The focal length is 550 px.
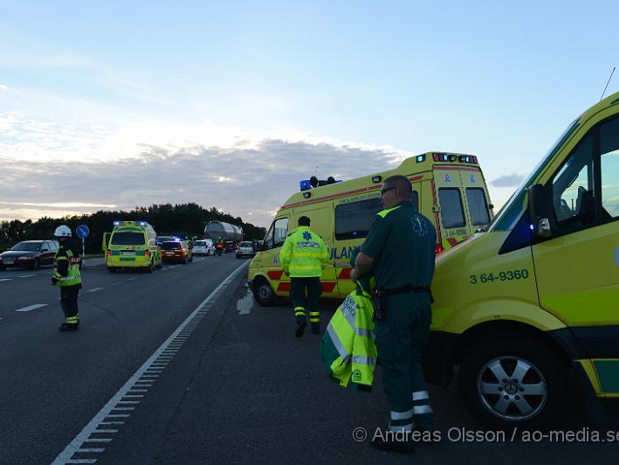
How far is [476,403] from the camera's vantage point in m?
4.03

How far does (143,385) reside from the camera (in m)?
5.47

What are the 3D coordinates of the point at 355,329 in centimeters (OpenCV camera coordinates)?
(34, 70, 403)

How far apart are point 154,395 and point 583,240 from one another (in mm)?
3830

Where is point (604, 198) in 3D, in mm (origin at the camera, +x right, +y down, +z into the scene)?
(1992, -227, 3782)

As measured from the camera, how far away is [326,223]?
1112cm

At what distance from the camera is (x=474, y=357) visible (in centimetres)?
405

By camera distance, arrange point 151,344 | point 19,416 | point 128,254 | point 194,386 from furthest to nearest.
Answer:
point 128,254, point 151,344, point 194,386, point 19,416

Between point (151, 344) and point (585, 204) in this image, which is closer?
point (585, 204)

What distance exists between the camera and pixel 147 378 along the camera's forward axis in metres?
5.72

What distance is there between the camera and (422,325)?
153 inches

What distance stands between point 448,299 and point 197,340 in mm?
4772

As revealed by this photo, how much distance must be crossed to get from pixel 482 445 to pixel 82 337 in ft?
21.0

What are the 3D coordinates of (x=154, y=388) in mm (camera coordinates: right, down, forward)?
(-1519, 1523, 5346)

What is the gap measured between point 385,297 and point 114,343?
5234 millimetres

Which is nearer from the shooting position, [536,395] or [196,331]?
[536,395]

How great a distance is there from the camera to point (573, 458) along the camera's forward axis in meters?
3.58

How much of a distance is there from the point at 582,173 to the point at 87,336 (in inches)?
283

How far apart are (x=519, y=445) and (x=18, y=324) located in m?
8.56

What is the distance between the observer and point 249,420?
435 cm

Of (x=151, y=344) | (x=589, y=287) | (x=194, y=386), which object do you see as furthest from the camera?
(x=151, y=344)

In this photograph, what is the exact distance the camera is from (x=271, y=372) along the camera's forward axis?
5975 mm

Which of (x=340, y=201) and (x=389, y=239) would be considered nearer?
(x=389, y=239)
